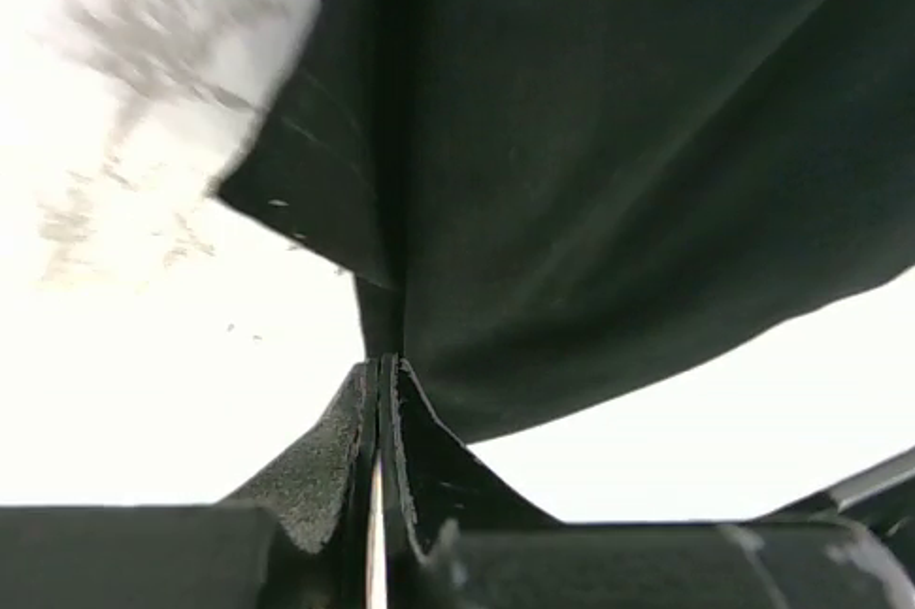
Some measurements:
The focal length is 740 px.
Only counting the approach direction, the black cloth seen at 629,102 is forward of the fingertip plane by 4.8 cm.
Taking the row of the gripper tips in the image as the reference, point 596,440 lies below it.
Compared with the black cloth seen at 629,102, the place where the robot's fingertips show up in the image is lower.
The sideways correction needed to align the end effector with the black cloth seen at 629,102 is 5.3 cm to the right.
